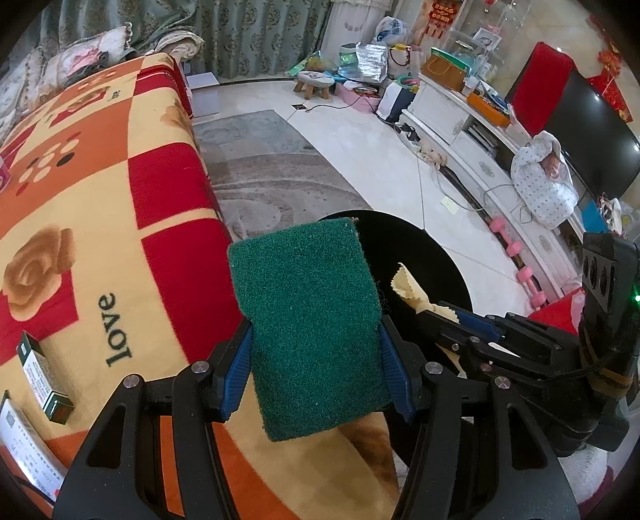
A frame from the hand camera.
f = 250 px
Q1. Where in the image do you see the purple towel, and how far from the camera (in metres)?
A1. There isn't a purple towel in this view.

Q2. Give an estimate of the distance between point column 236, row 145 and point column 203, row 274.
A2. Just about 1.034 meters.

Q3. point column 507, row 213 or point column 153, row 343 nearer to camera
A3. Point column 153, row 343 is the nearer one.

Q4. Is point column 183, row 204 in front of the scouring sponge near column 308, row 320, as seen from the camera?
A4. No.

